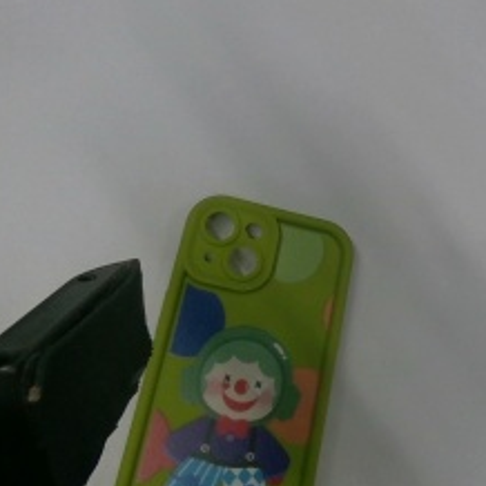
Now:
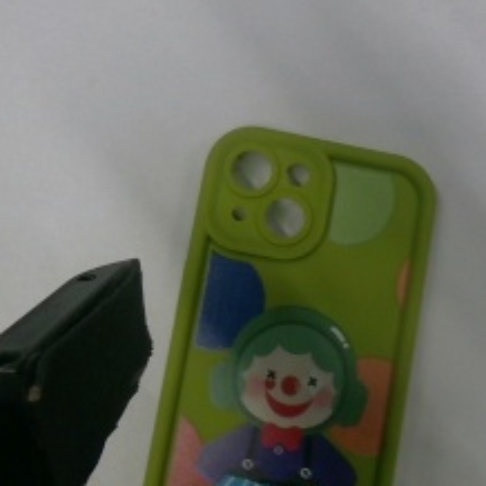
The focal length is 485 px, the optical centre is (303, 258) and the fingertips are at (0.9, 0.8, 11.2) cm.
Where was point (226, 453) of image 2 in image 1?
[188, 439]
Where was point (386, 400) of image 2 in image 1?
[314, 401]
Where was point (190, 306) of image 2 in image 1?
[167, 324]
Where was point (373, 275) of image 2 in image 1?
[306, 305]
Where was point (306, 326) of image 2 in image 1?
[255, 342]
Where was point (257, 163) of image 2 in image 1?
[224, 221]
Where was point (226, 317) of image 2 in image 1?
[194, 333]
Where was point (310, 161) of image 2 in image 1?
[263, 222]
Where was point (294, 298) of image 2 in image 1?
[247, 320]
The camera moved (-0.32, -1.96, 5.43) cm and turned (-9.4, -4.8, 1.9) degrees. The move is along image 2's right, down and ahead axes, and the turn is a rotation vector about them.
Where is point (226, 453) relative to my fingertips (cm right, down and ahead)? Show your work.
In image 1: (188, 439)
Lens distortion: small
Corrected for the turn = (188, 439) rotated by (9.4, 4.8, -1.9) degrees = (239, 354)
Shift in y = 354 - 453 = -99 px
Pixels from centre = 354 - 258 = 96 px
Depth = (focal length * move down - pixels from centre * move ahead) / shift = (485 * (-1.96) - 96 * 5.43) / (-99) = (-950.6 - 521.28) / (-99) = -1471.88 / (-99) = 14.9 cm
Right of the camera = (x - centre x) * depth / focal length = (226 - 303) * 14.9 / 485 = -2.4 cm
Down from the camera = (y - centre y) * depth / focal length = (453 - 258) * 14.9 / 485 = 6.0 cm
Offset = (right, down, depth) - fingertips = (-2.4, 6.0, 14.9) - (0.9, 0.8, 11.2) = (-3.3, 5.2, 3.7) cm
If I closed now, would that point be between the fingertips? no
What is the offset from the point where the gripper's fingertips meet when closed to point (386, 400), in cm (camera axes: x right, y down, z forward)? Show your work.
In image 1: (314, 401)
Lens distortion: small
Corrected for the turn = (314, 401) rotated by (9.4, 4.8, -1.9) degrees = (357, 317)
Shift in y = 317 - 400 = -83 px
Pixels from centre = 317 - 258 = 59 px
Depth = (focal length * move down - pixels from centre * move ahead) / shift = (485 * (-1.96) - 59 * 5.43) / (-83) = (-950.6 - 320.37) / (-83) = -1270.97 / (-83) = 15.3 cm
Right of the camera = (x - centre x) * depth / focal length = (386 - 303) * 15.3 / 485 = 2.6 cm
Down from the camera = (y - centre y) * depth / focal length = (400 - 258) * 15.3 / 485 = 4.5 cm
Offset = (right, down, depth) - fingertips = (2.6, 4.5, 15.3) - (0.9, 0.8, 11.2) = (1.7, 3.7, 4.1) cm
If I closed now, would that point be between the fingertips? no
